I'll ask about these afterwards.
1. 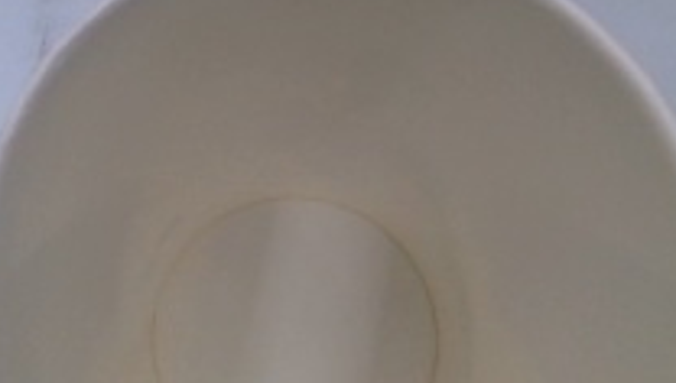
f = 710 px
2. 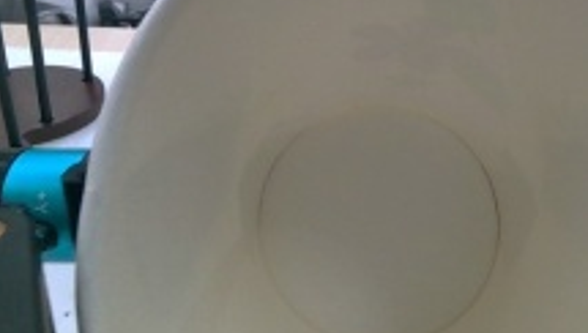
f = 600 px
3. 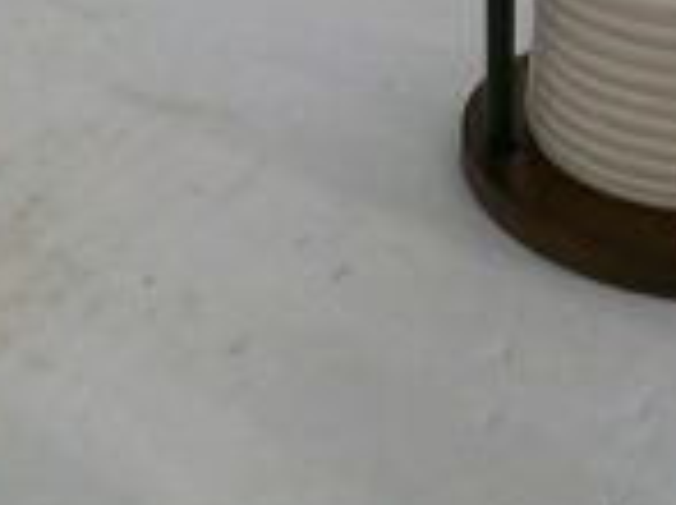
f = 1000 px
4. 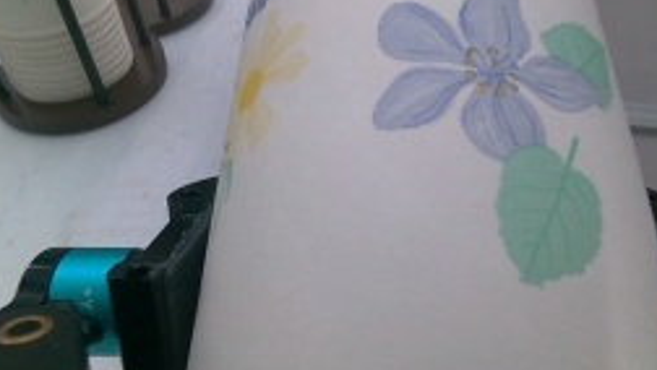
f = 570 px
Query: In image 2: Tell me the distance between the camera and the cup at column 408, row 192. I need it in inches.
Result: Around 4.3 inches.
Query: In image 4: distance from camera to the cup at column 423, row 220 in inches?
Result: 2.2 inches.
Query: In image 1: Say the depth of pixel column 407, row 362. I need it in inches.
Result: Estimated at 4.5 inches.
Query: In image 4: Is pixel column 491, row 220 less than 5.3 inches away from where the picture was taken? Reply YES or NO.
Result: YES
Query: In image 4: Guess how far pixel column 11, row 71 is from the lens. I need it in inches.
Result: It's 13.3 inches away.
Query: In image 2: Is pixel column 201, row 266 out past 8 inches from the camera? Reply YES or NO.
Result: NO
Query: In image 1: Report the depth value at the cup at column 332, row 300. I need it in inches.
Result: It's 4.6 inches away.
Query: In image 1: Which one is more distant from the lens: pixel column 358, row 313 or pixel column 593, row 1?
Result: The more distant is pixel column 593, row 1.
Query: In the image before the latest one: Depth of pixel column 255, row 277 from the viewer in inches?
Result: Close to 9.2 inches.
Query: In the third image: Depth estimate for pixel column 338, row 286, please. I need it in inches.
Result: That's 9.0 inches.
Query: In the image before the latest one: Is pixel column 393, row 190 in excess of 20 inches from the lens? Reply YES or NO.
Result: NO
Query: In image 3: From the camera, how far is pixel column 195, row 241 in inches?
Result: The depth is 9.6 inches.
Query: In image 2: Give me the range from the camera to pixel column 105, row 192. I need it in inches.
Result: 2.8 inches from the camera.
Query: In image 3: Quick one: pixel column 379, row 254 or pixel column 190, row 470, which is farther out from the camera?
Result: Pixel column 379, row 254, by depth.
